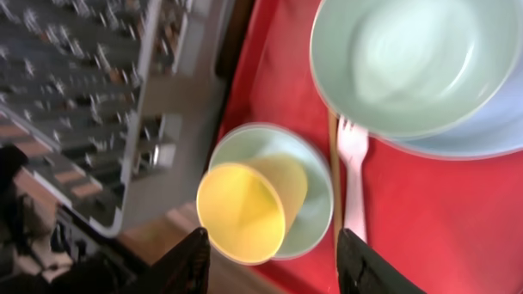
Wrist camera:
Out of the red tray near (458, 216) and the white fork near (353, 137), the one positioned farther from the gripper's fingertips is the red tray.
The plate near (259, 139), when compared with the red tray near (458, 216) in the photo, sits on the left.
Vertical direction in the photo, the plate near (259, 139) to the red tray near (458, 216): down.
